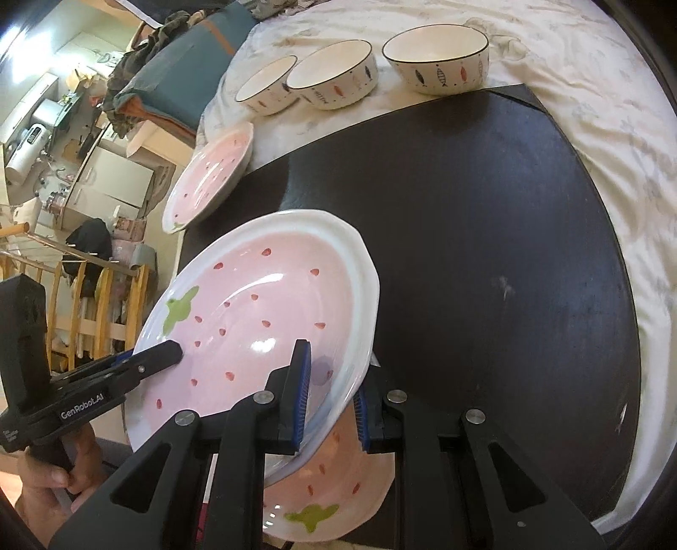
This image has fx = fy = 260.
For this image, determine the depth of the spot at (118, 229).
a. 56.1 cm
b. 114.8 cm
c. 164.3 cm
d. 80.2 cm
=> c
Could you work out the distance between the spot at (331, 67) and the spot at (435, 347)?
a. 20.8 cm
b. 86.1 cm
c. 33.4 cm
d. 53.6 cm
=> c
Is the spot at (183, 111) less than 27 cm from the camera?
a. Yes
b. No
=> b
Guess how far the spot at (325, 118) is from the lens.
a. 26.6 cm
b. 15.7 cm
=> a
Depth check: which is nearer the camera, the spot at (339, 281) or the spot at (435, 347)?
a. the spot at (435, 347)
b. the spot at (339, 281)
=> b
